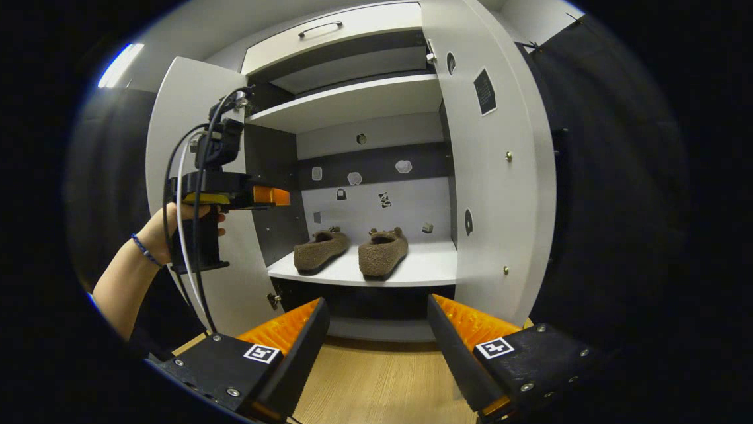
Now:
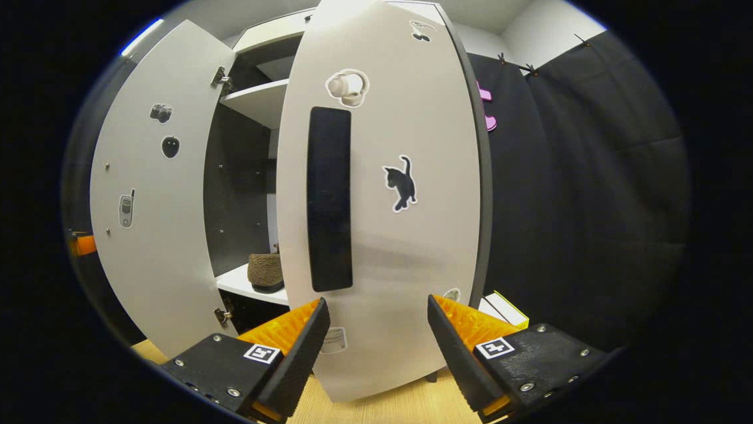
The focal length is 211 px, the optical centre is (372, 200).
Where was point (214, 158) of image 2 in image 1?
[253, 170]
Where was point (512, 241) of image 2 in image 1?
hidden
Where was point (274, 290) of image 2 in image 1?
[316, 272]
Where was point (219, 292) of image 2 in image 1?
[270, 279]
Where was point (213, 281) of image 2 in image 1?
[265, 271]
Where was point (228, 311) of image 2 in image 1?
[278, 294]
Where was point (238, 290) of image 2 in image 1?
[287, 275]
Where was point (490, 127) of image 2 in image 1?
hidden
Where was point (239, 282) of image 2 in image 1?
[287, 268]
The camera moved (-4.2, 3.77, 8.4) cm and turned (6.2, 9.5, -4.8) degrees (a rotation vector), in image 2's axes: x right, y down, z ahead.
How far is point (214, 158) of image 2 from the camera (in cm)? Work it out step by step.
In image 1: (253, 170)
Lens distortion: too large to triangulate
Depth by eye ≈ 37.7 cm
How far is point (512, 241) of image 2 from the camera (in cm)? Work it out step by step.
In image 1: hidden, so can't triangulate
Depth by eye ≈ 75.2 cm
